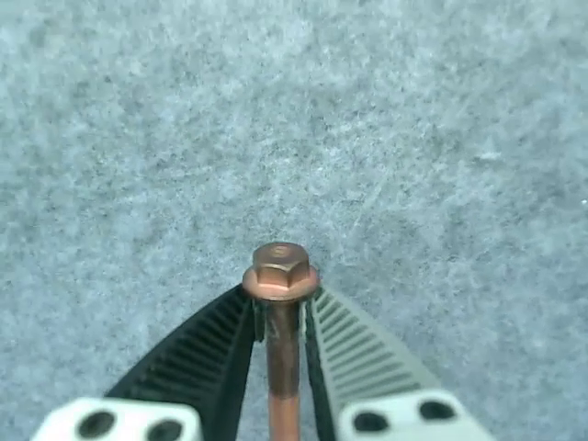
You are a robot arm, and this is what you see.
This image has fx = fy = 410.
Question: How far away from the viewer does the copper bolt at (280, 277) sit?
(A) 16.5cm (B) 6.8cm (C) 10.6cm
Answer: (C) 10.6cm

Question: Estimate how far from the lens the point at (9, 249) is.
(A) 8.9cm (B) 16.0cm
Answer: (B) 16.0cm

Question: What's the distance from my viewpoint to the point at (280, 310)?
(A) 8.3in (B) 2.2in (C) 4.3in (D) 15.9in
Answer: (C) 4.3in

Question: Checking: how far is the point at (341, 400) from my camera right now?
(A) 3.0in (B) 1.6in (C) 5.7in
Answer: (A) 3.0in

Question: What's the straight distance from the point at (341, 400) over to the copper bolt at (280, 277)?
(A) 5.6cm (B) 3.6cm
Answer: (B) 3.6cm

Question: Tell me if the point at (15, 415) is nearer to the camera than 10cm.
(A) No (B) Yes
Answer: (A) No

